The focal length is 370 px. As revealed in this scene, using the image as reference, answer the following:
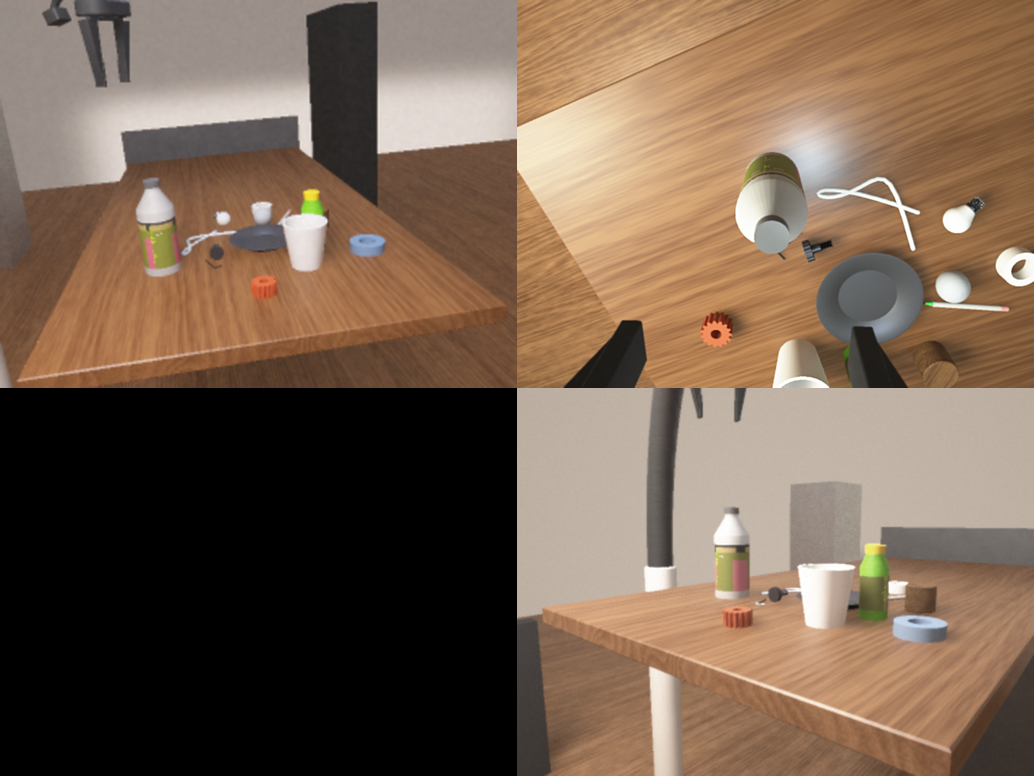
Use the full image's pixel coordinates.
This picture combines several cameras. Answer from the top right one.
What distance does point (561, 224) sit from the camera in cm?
49.6

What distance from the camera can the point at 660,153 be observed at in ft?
1.532

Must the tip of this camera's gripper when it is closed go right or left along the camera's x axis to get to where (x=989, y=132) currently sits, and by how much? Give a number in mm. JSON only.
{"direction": "right", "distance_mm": 275}

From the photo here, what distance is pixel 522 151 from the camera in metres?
0.465

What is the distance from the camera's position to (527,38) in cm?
124.2

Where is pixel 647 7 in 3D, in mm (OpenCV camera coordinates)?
(-417, -606, 1215)

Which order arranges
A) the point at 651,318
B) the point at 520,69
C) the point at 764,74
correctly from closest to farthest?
the point at 764,74 < the point at 651,318 < the point at 520,69

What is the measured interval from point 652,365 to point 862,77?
51.0 centimetres

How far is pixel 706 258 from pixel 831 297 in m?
0.182

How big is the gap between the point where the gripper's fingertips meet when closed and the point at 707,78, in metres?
0.369

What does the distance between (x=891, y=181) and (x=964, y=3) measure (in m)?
0.215

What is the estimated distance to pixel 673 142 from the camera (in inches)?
18.21

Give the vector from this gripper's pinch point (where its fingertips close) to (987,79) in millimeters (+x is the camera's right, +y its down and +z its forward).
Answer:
(261, -187, 313)

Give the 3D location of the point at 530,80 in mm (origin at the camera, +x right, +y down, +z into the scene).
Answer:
(-840, -390, 1283)

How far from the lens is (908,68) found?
43.7cm

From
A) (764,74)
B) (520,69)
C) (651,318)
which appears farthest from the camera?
(520,69)

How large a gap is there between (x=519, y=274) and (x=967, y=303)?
1647 millimetres

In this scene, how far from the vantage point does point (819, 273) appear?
1.709 ft

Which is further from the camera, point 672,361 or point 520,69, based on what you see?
point 520,69

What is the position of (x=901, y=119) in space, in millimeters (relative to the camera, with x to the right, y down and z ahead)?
(154, -91, 456)

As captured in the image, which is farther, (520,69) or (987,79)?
(520,69)

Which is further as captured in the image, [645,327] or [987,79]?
[645,327]

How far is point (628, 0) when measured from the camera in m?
1.208

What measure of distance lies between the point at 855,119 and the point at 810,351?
32.6cm

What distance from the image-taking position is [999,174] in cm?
47.8

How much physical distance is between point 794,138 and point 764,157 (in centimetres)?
5.0

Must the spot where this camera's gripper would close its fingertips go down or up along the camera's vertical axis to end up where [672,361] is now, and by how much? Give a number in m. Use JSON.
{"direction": "down", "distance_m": 0.203}
